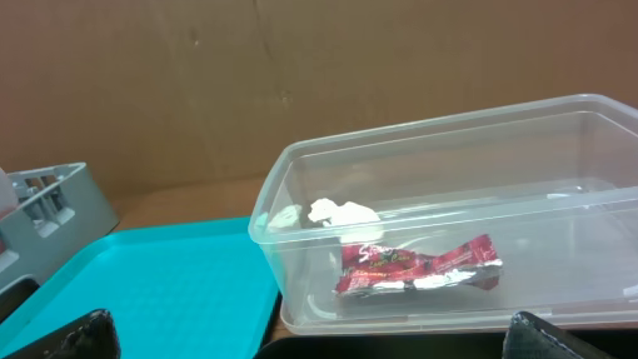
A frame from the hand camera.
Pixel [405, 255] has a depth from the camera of 30.1 cm.
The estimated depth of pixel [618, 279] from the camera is 29.4 cm.
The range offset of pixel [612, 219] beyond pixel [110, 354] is 16.8 cm.
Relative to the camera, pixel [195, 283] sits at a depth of 43.3 cm.
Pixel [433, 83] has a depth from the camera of 56.4 cm.
